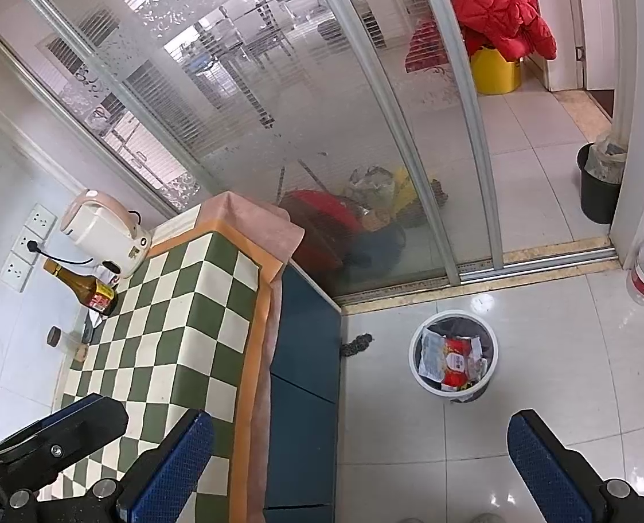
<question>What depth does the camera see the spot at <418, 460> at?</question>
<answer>Roughly 98.0 cm.</answer>
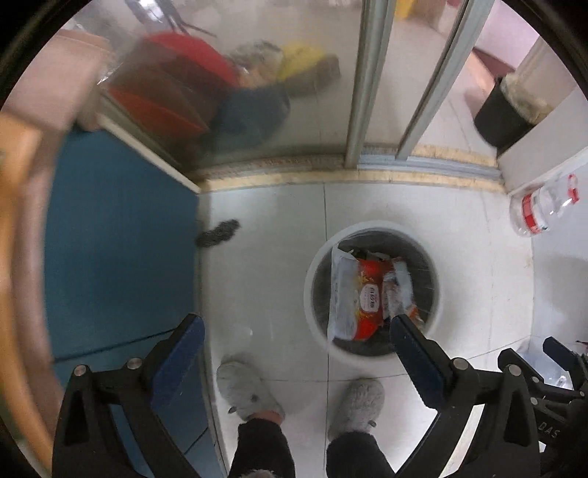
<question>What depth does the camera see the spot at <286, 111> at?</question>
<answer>Roughly 43.5 cm.</answer>
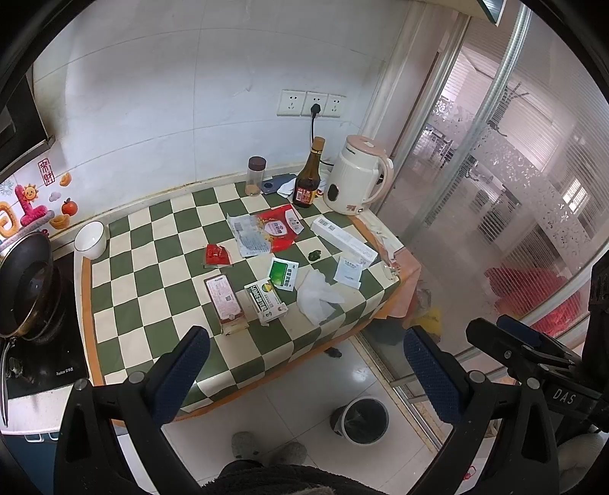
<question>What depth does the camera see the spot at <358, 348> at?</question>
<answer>Roughly 130.6 cm.</answer>
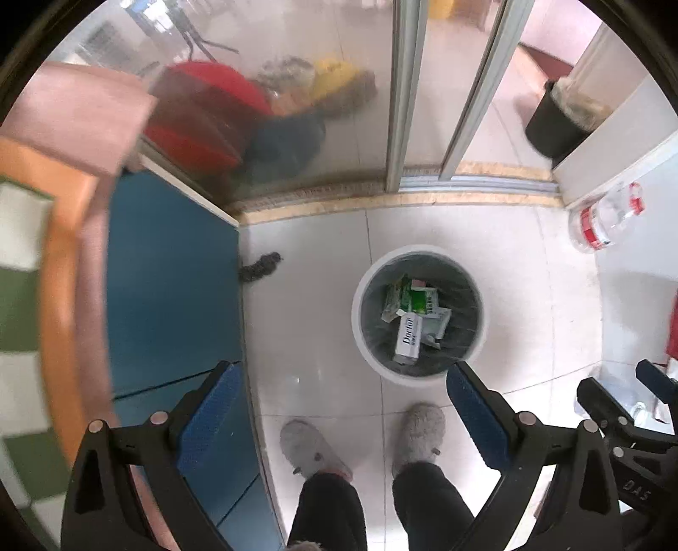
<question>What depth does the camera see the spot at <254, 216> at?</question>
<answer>Roughly 77.8 cm.</answer>
